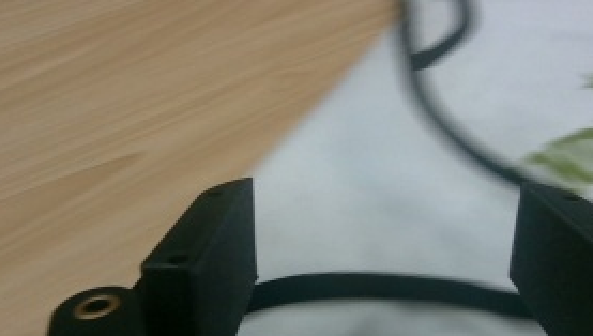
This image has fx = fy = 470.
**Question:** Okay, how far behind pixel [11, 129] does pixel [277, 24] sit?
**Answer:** Approx. 1.8 inches

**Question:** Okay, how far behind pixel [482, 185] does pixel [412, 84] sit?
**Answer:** Approx. 1.5 inches

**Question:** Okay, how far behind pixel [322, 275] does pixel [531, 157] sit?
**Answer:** Approx. 1.2 inches

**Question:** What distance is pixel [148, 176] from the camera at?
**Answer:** Approx. 7.3 inches

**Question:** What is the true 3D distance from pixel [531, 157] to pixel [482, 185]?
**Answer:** Approx. 1.1 inches

